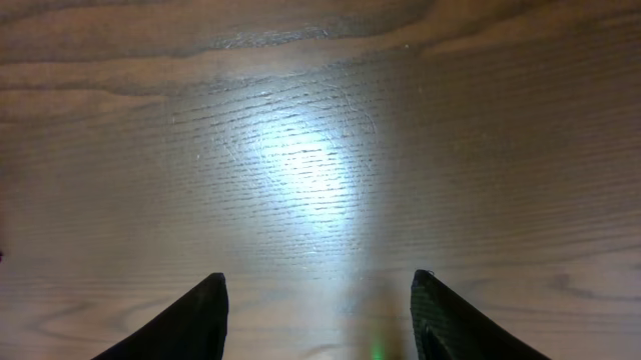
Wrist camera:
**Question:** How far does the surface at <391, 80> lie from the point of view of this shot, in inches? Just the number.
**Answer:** 6.6

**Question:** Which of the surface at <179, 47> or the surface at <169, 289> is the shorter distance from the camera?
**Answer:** surface at <179, 47>

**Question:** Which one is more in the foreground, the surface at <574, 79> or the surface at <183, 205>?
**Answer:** surface at <574, 79>

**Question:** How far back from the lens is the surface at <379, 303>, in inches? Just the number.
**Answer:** 11.0

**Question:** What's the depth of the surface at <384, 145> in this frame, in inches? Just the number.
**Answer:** 7.4

